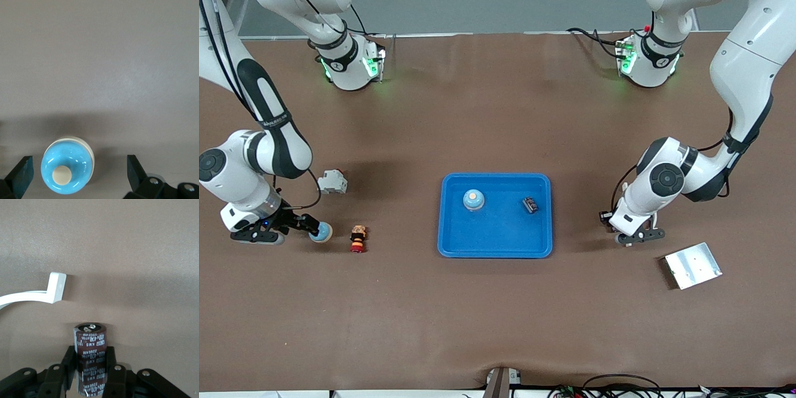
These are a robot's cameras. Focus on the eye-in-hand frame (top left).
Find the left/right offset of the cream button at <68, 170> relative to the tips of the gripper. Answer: Seen from the wrist camera, the cream button at <68, 170> is offset from the fingertips by 1.2 cm to the left.
